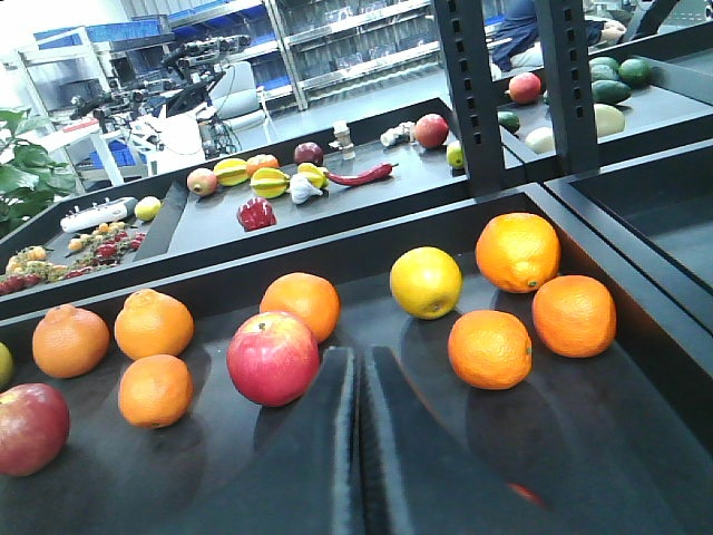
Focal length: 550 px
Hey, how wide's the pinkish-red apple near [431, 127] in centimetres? 7.5 centimeters
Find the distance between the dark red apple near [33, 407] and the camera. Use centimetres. 58.7 centimeters
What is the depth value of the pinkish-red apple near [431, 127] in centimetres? 127.0 centimeters
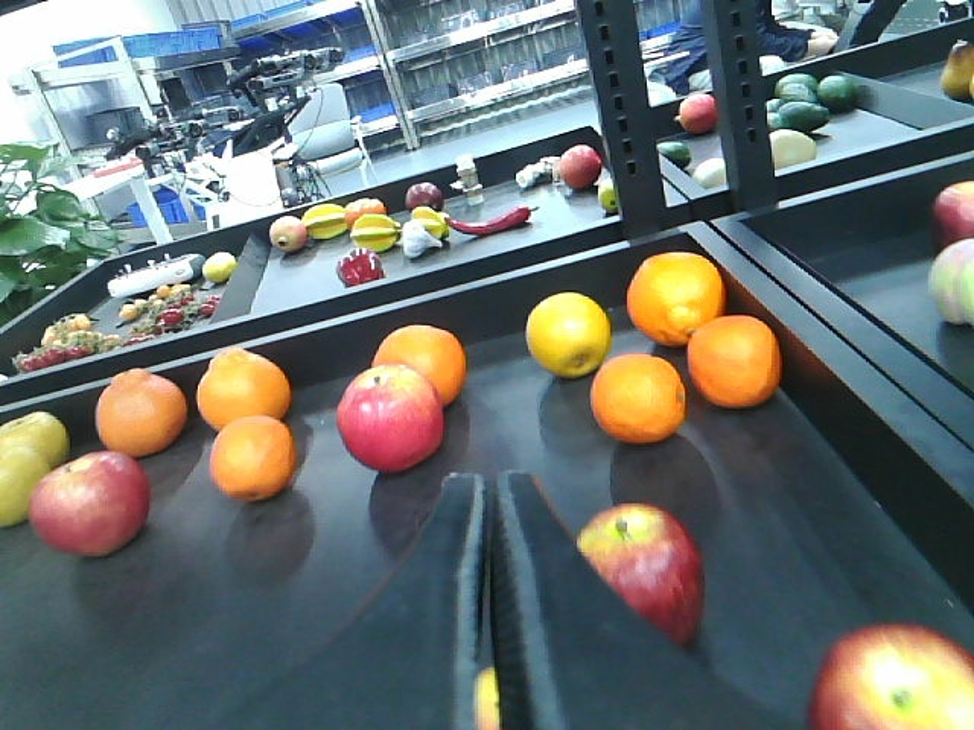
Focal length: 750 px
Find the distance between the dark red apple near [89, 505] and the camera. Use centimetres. 61.6 centimeters
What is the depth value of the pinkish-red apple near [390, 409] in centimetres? 60.1 centimeters
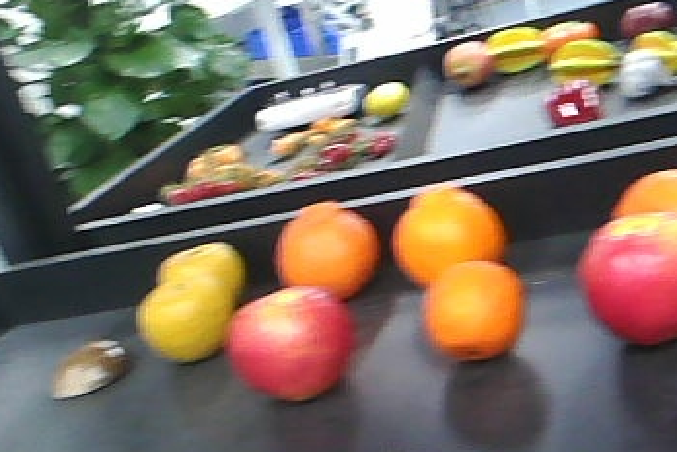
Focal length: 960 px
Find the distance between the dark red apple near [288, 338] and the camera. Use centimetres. 73.9 centimeters
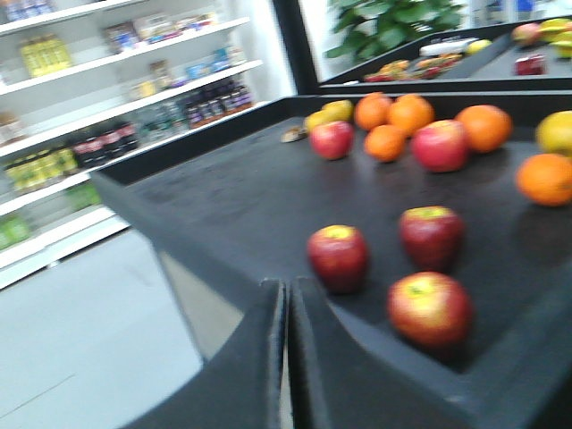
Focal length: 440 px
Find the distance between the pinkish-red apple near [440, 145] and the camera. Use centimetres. 78.5 centimeters
